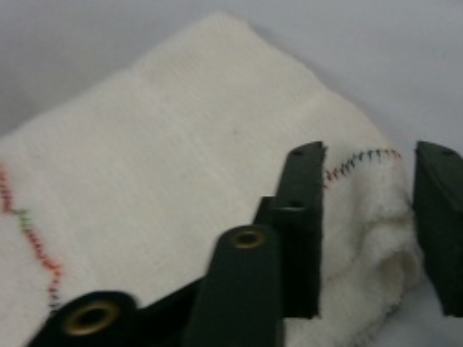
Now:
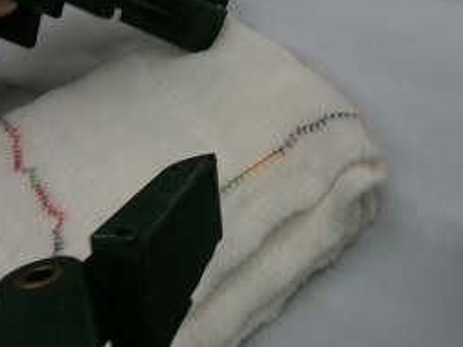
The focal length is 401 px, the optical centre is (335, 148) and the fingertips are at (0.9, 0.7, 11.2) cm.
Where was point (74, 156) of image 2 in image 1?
[70, 198]
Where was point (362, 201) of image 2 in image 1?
[404, 265]
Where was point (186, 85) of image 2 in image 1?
[194, 113]
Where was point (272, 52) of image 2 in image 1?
[296, 74]
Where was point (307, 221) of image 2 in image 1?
[342, 289]
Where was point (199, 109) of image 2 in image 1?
[212, 143]
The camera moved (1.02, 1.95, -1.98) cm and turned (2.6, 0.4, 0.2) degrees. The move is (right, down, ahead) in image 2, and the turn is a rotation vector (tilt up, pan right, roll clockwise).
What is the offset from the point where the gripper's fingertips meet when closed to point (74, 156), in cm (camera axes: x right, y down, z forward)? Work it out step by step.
In image 1: (70, 198)
Lens distortion: small
With the camera's turn undone = (70, 198) rotated by (-2.6, -0.4, -0.2) degrees = (64, 218)
Shift in y = 218 - 156 = 62 px
Pixels from centre = 218 - 148 = 70 px
Depth = (focal length * move down - pixels from centre * move ahead) / shift = (401 * 1.95 - 70 * (-1.98)) / 62 = (781.95 - (-138.6)) / 62 = 920.55 / 62 = 14.8 cm
Right of the camera = (x - centre x) * depth / focal length = (74 - 335) * 14.8 / 401 = -9.6 cm
Down from the camera = (y - centre y) * depth / focal length = (156 - 148) * 14.8 / 401 = 0.3 cm
Offset = (right, down, depth) - fingertips = (-9.6, 0.3, 14.8) - (0.9, 0.7, 11.2) = (-10.5, -0.4, 3.6) cm
Is that point where the fingertips would close? no
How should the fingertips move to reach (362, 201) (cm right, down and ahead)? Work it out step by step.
In image 1: (404, 265)
Lens distortion: small
With the camera's turn undone = (404, 265) rotated by (-2.6, -0.4, -0.2) degrees = (403, 285)
Shift in y = 285 - 201 = 84 px
Pixels from centre = 285 - 148 = 137 px
Depth = (focal length * move down - pixels from centre * move ahead) / shift = (401 * 1.95 - 137 * (-1.98)) / 84 = (781.95 - (-271.26)) / 84 = 1053.21 / 84 = 12.5 cm
Right of the camera = (x - centre x) * depth / focal length = (362 - 335) * 12.5 / 401 = 0.8 cm
Down from the camera = (y - centre y) * depth / focal length = (201 - 148) * 12.5 / 401 = 1.7 cm
Offset = (right, down, depth) - fingertips = (0.8, 1.7, 12.5) - (0.9, 0.7, 11.2) = (-0.1, 1.0, 1.3) cm
Is that point where the fingertips would close? maybe
